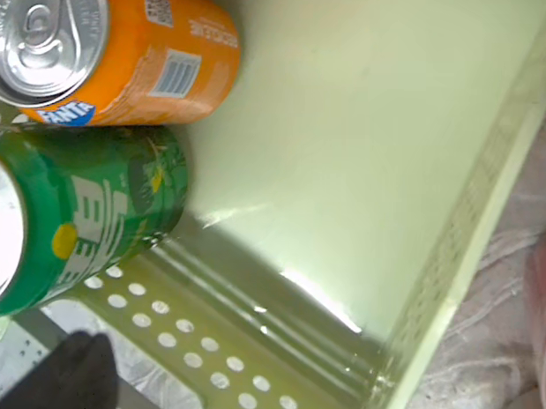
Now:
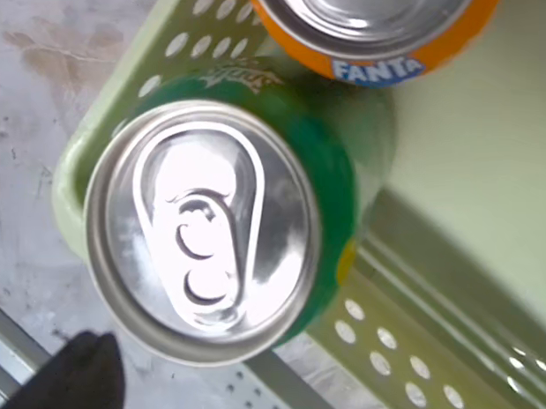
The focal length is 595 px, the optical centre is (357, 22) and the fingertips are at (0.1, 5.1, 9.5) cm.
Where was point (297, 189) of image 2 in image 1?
[12, 193]
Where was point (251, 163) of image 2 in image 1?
out of view
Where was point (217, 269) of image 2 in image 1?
out of view
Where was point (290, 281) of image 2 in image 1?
[11, 253]
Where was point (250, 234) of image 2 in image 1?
out of view
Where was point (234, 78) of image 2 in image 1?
out of view
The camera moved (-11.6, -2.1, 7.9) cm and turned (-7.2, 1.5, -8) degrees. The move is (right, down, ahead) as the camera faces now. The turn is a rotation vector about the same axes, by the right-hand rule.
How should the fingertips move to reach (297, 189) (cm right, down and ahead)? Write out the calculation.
In image 1: (12, 193)
Lens distortion: small
Corrected for the turn = (12, 193) rotated by (7.2, -1.5, 8) degrees = (-16, 67)
Parallax in x = -16 - 297 = -313 px
Pixels from centre = -16 - 357 = -373 px
Depth = (focal length · move right - pixels from centre · move ahead) / parallax = (595 · (-11.6) - (-373) · 7.9) / (-313) = (-6902 - (-2946.7)) / (-313) = -3955.3 / (-313) = 12.6 cm
Right of the camera ≈ -1.3 cm
Down from the camera ≈ 3.3 cm
Offset = (right, down, depth) - fingertips = (-1.3, 3.3, 12.6) - (0.1, 5.1, 9.5) = (-1.4, -1.8, 3.1) cm
Would the fingertips close on that exact spot? no
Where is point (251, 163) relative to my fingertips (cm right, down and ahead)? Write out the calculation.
In image 1: out of view, so can't triangulate
Estimated depth ≈ 12.9 cm
Right of the camera ≈ -2.3 cm
Down from the camera ≈ 2.8 cm
Offset = (right, down, depth) - fingertips = (-2.3, 2.8, 12.9) - (0.1, 5.1, 9.5) = (-2.4, -2.3, 3.4) cm
Would the fingertips close on that exact spot? no
